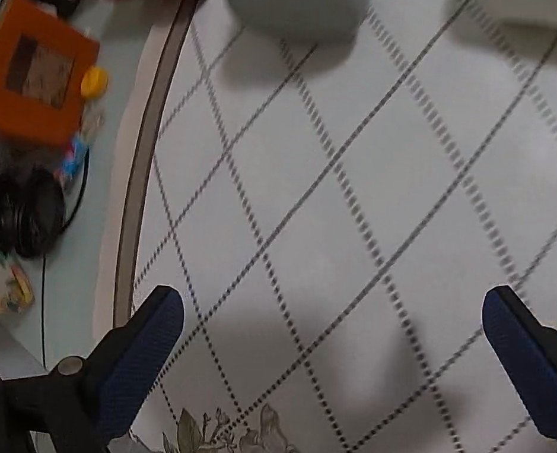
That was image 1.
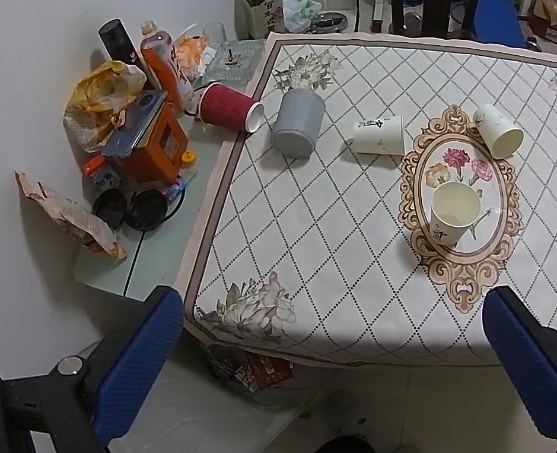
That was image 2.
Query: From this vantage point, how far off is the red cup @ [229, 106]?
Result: 0.662 meters
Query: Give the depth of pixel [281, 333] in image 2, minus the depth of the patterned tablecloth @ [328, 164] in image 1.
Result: 0.334 meters
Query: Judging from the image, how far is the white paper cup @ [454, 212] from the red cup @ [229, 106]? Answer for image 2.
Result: 0.446 meters
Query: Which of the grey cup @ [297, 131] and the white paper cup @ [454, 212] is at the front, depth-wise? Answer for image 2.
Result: the white paper cup
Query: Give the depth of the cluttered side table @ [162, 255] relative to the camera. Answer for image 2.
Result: 0.624 meters
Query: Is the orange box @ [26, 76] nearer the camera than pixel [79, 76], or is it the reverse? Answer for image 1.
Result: the orange box @ [26, 76]
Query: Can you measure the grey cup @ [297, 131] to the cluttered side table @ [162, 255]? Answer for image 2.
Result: 0.321 meters
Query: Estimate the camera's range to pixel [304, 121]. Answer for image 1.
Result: 0.199 meters
